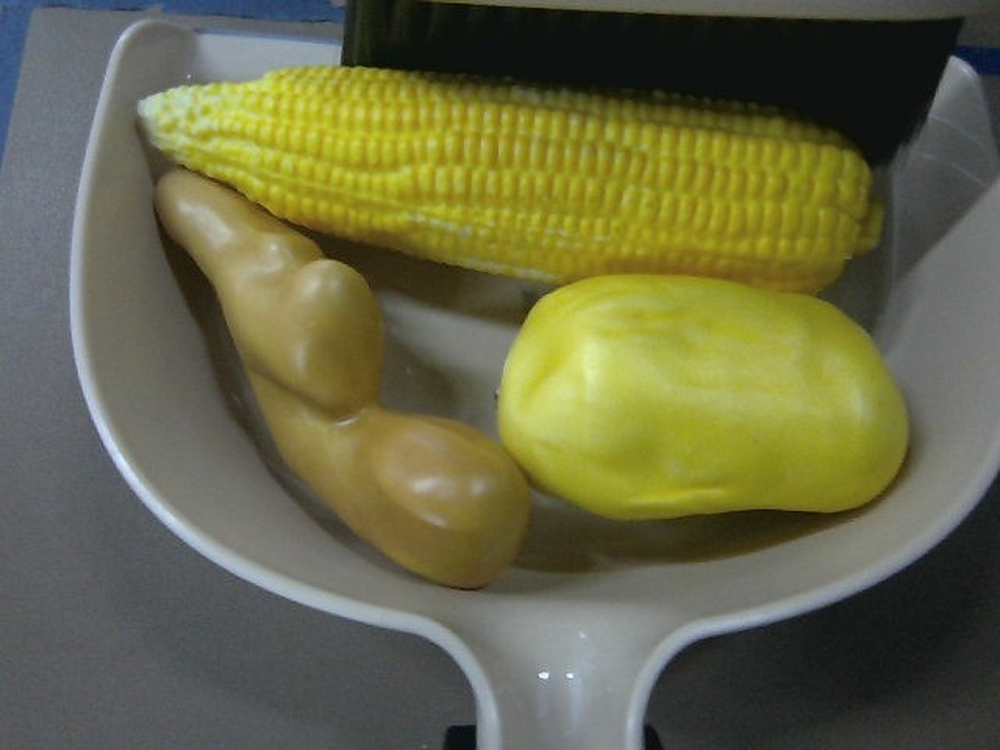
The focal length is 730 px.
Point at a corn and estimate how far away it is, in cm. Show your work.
Position in the image: (557, 186)
Opposite edges: (159, 149), (880, 211)
Size in the image = √((880 − 159)² + (211 − 149)²) = 724 px
Real size ≈ 18.5 cm
Distance = focal length × real size / size in the image = 730 × 18.5 / 724 = 18.7 cm
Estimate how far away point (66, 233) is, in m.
0.217
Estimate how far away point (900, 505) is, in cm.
15.8
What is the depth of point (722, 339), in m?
0.158
